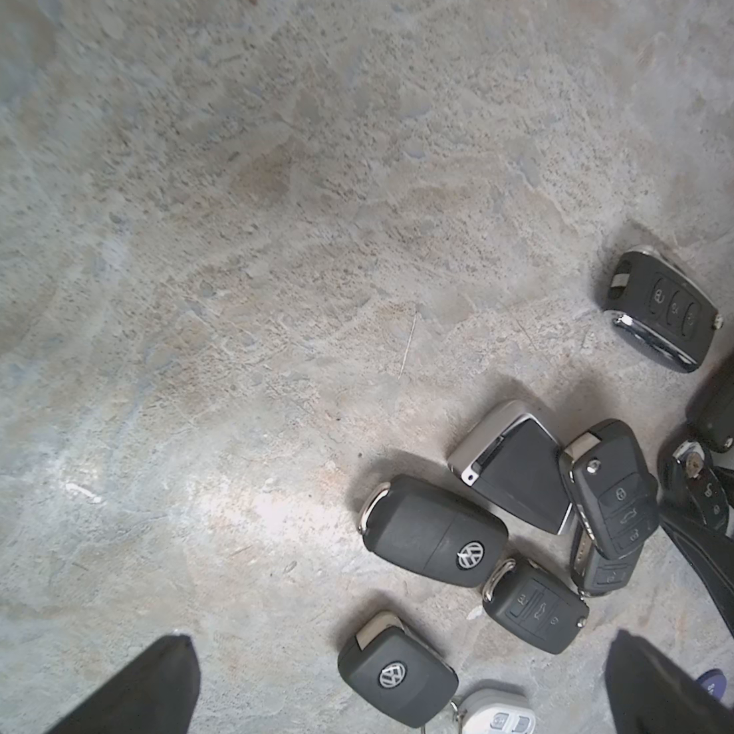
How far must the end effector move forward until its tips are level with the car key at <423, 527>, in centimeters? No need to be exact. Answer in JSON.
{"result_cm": 7}
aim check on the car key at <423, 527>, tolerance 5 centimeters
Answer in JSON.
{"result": true}
